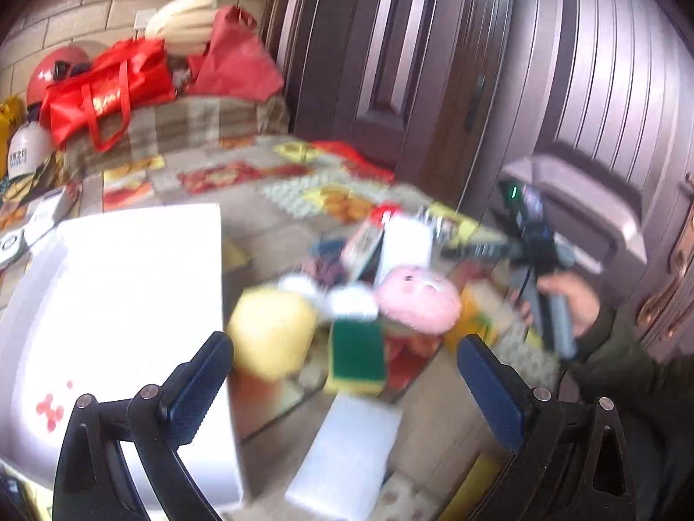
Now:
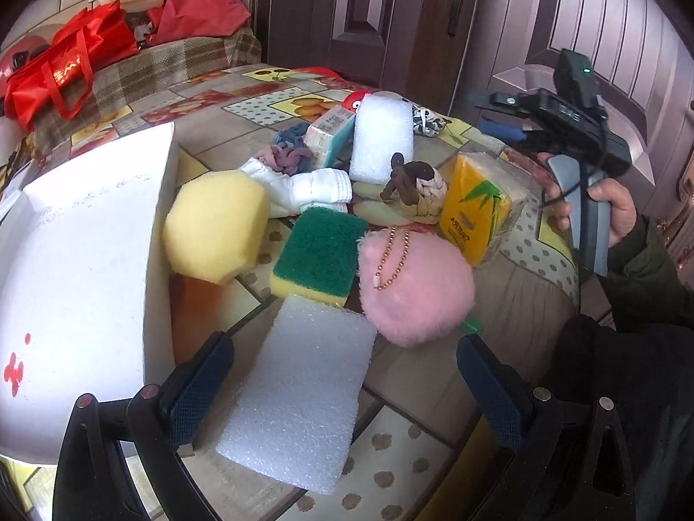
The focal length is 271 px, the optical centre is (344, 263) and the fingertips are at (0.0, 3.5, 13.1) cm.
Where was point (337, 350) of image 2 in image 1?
[373, 428]
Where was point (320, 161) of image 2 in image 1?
[352, 275]
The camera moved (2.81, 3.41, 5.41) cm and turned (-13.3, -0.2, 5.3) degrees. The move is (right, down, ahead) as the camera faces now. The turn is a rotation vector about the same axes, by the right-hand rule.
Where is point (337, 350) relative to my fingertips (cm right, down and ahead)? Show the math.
In image 1: (373, 428)
Lens distortion: too large to triangulate
Estimated depth ≈ 11.9 cm
Right of the camera ≈ -0.3 cm
Down from the camera ≈ 4.0 cm
From the fingertips = (right, down, depth) - fingertips = (-0.3, 4.0, 11.9) - (0.0, 3.5, 13.1) = (-0.3, 0.5, -1.2) cm
Would the fingertips close on that exact spot? yes
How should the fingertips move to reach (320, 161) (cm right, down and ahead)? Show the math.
In image 1: (352, 275)
Lens distortion: too large to triangulate
Estimated depth ≈ 21.4 cm
Right of the camera ≈ -2.0 cm
Down from the camera ≈ -8.5 cm
From the fingertips = (right, down, depth) - fingertips = (-2.0, -8.5, 21.4) - (0.0, 3.5, 13.1) = (-2.0, -12.0, 8.3) cm
Would the fingertips close on that exact spot? no
